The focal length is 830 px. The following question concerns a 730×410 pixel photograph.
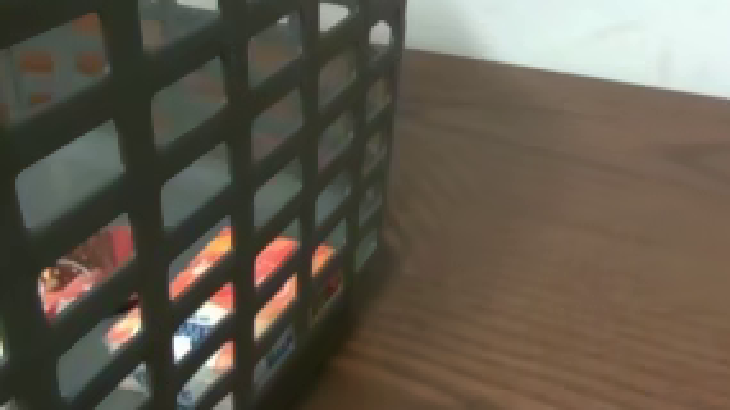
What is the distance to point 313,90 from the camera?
0.829 ft

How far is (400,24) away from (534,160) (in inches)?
8.68

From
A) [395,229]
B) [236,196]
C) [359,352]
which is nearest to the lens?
[236,196]

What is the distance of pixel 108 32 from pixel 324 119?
104 mm

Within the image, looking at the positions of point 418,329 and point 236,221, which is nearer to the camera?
point 236,221

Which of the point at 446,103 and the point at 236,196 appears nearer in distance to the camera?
the point at 236,196

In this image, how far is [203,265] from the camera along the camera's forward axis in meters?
0.23

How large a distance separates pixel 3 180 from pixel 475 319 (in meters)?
0.26

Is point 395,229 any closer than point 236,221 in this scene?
No

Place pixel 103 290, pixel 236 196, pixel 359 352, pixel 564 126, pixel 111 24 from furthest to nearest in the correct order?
pixel 564 126
pixel 359 352
pixel 236 196
pixel 103 290
pixel 111 24

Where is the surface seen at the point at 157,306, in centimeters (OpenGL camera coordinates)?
(-4.9, -2.5, -21.2)

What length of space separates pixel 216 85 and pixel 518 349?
19.9 centimetres

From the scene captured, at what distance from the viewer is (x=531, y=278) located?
15.86 inches

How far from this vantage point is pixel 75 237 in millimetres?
176

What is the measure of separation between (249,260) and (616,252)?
0.24 m

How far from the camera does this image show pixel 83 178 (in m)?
0.18

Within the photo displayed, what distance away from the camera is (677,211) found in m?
0.45

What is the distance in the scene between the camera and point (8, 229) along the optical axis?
0.16m

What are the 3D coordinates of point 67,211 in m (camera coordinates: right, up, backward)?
(-0.057, -0.001, -0.171)

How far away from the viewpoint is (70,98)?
163mm

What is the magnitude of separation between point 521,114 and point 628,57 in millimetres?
106

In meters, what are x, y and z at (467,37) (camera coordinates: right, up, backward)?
(0.081, 0.130, -0.642)

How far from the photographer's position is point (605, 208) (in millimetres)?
452
